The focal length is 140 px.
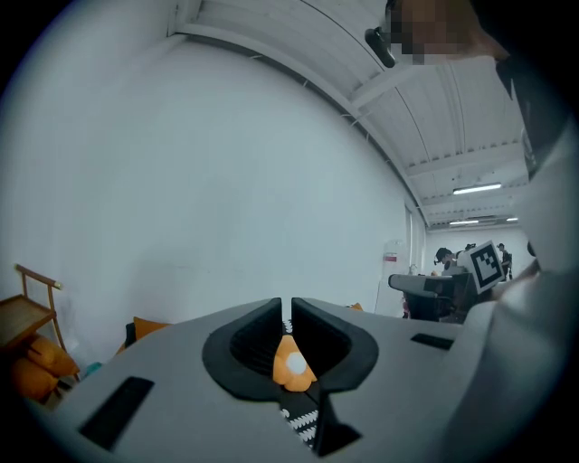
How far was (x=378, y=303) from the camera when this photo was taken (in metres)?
1.27

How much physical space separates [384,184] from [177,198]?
92.60 inches

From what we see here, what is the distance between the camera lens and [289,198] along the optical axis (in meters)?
0.85

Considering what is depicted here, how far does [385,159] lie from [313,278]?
7.935ft

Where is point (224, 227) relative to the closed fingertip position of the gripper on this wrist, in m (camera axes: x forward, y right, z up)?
(0.533, -0.316, 0.073)

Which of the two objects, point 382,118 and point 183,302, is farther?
point 382,118

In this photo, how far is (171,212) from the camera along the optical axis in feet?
1.69

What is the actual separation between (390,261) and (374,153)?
157.9cm

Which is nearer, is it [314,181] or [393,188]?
[314,181]

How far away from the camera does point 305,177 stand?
93.6 cm

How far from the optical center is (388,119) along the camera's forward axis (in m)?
1.31

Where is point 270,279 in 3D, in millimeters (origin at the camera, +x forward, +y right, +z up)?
(721, -94, -266)

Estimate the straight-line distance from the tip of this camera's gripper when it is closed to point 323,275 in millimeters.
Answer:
886

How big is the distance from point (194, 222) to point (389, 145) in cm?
273.5

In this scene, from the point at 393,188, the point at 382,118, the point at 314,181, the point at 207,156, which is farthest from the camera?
the point at 393,188

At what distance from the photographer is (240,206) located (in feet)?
2.26

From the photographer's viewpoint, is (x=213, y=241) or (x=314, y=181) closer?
(x=213, y=241)

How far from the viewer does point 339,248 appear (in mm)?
1039

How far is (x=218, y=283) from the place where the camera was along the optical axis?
0.58 m

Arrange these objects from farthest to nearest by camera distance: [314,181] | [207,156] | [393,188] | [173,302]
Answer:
[393,188], [314,181], [207,156], [173,302]

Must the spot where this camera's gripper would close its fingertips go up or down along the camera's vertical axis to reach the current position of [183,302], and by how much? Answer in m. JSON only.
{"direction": "down", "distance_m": 0.265}

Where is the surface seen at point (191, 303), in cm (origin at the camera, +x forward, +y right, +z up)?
(49.9, -43.0, -32.5)

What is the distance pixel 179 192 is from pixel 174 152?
0.23 m

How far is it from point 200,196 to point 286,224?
1.617 feet

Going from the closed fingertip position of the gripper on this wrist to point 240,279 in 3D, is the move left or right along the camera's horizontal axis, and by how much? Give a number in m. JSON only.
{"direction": "left", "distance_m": 0.241}

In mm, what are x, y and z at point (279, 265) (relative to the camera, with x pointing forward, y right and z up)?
(761, -46, -194)

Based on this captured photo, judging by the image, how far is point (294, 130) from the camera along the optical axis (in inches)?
37.19
